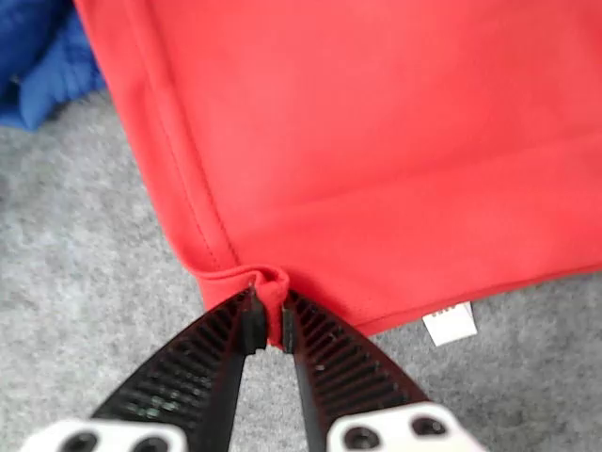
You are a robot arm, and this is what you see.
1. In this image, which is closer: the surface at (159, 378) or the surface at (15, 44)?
the surface at (159, 378)
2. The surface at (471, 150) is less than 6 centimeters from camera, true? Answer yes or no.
no
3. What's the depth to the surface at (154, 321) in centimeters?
15.0 centimeters
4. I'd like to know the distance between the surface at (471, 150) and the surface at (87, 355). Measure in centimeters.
14.7 centimeters
